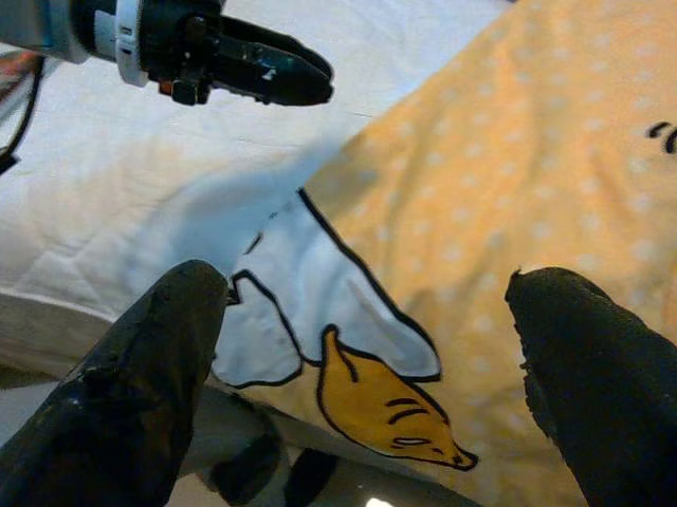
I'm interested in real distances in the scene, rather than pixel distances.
[INFO] point 406,56 / point 485,184 distance: 18 centimeters
[INFO] point 554,333 / point 166,477 distance: 7 centimeters
[INFO] point 384,221 / point 72,120 distance: 41 centimeters
